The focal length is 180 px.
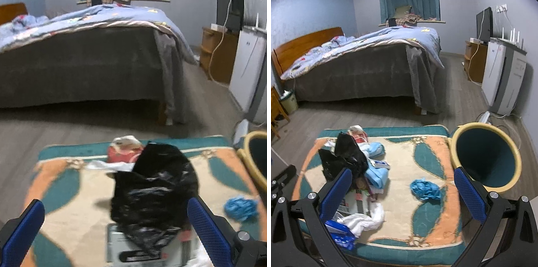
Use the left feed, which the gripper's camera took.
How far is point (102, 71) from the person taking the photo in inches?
30.32

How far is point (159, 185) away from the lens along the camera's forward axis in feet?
0.757

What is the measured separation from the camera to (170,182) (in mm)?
229

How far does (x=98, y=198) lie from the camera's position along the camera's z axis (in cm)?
32.3

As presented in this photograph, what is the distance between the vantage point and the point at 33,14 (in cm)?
218.4

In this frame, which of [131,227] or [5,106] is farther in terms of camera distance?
[5,106]

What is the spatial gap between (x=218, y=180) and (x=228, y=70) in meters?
1.456

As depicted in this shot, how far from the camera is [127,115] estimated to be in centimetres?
96.4

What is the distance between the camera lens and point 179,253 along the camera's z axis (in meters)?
0.214

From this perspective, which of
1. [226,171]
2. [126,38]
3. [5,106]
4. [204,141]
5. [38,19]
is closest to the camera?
[226,171]

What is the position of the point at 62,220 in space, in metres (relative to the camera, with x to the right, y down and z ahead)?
(-0.128, 0.159, 0.276)

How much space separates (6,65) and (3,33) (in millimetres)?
937

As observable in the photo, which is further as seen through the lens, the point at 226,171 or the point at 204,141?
the point at 204,141

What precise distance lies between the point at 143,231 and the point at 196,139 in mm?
302

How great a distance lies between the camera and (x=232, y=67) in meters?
1.389

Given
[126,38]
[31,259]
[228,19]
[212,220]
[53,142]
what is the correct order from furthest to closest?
[228,19], [53,142], [126,38], [31,259], [212,220]

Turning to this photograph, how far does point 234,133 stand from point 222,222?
971 mm

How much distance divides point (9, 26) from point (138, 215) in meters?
2.325

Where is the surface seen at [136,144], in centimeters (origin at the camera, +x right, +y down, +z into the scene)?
(0.6, 2.3, 38.0)

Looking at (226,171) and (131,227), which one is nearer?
(131,227)

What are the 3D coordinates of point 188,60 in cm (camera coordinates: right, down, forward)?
(26.9, -35.1, 77.1)

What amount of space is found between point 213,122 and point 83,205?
2.922 ft

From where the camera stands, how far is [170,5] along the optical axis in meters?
2.391
